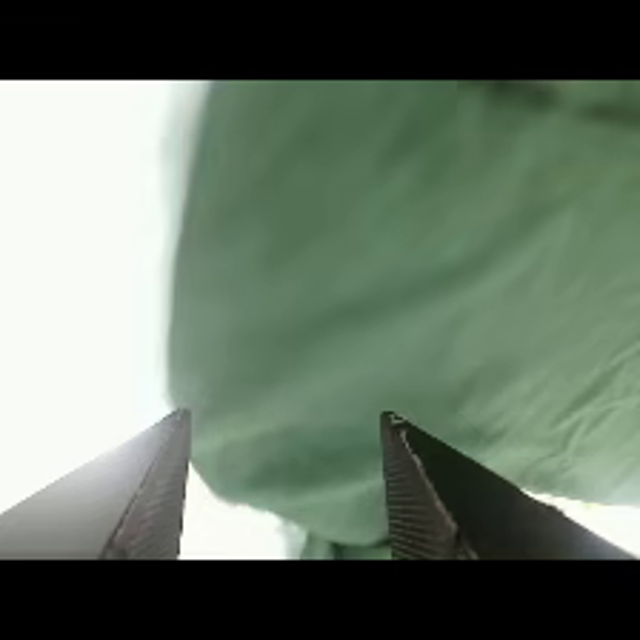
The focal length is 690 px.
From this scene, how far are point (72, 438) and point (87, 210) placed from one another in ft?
0.27

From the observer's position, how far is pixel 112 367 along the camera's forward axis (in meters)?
0.22

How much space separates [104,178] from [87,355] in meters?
0.06

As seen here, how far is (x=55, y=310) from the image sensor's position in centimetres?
19.9

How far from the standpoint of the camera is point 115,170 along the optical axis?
0.18 m

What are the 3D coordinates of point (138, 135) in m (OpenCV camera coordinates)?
(-0.043, -0.052, 0.183)

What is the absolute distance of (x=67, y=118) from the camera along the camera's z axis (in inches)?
6.76

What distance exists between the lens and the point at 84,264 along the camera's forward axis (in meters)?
0.20

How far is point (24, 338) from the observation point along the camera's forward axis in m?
0.20

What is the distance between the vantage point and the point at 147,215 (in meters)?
0.20

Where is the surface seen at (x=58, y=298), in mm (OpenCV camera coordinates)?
(-69, -9, 197)

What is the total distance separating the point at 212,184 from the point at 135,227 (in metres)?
0.03

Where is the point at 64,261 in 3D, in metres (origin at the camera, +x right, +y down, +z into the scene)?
(-0.065, -0.020, 0.192)

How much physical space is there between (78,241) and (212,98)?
0.177ft

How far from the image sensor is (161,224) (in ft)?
0.66

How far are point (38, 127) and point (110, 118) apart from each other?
0.02 m

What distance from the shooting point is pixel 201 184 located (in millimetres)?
200
